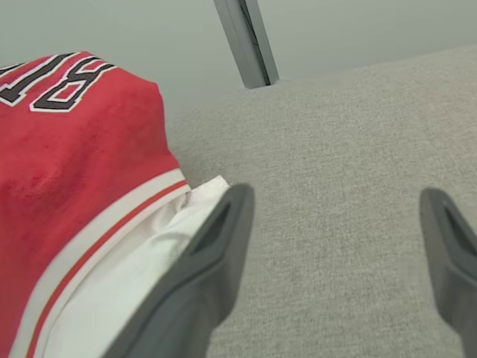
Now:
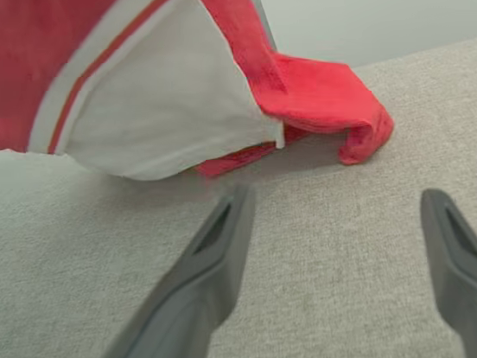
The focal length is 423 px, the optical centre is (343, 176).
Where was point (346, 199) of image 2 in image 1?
[333, 187]
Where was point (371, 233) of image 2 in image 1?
[353, 216]
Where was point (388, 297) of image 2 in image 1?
[366, 271]
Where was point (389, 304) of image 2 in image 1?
[366, 277]
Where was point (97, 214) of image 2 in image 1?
hidden
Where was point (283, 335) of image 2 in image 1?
[271, 301]
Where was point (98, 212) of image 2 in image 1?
hidden
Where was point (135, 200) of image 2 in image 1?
hidden
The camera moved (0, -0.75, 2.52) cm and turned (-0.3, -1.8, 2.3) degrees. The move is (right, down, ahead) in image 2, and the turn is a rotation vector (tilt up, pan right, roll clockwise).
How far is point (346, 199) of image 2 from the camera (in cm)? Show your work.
Match in image 1: (333, 187)
Lens distortion: small
With the camera's turn undone = (333, 187) rotated by (0.3, 1.8, -2.3) degrees = (347, 185)
Disparity in y = 185 - 199 = -14 px
Pixels from centre = 185 - 176 = 9 px
Depth = (focal length * move down - pixels from centre * move ahead) / disparity = (423 * (-0.75) - 9 * 2.52) / (-14) = (-317.25 - 22.68) / (-14) = -339.93 / (-14) = 24.3 cm
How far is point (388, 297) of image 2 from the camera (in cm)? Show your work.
Match in image 1: (366, 271)
Lens distortion: small
With the camera's turn undone = (366, 271) rotated by (0.3, 1.8, -2.3) degrees = (383, 268)
Disparity in y = 268 - 297 = -29 px
Pixels from centre = 268 - 176 = 92 px
Depth = (focal length * move down - pixels from centre * move ahead) / disparity = (423 * (-0.75) - 92 * 2.52) / (-29) = (-317.25 - 231.84) / (-29) = -549.09 / (-29) = 18.9 cm
